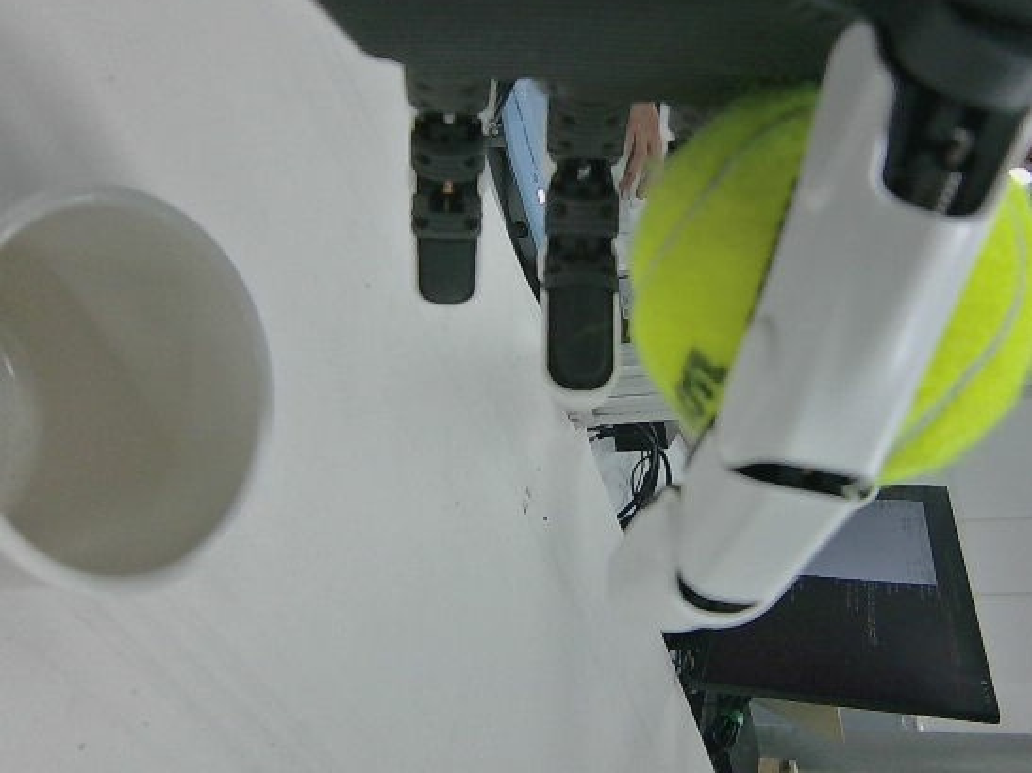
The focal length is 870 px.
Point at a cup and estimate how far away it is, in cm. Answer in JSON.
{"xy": [114, 387], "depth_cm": 25.9}
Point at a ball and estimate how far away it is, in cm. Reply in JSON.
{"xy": [980, 317], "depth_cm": 10.5}
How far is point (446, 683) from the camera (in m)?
0.50
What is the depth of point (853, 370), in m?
0.09
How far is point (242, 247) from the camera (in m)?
0.37
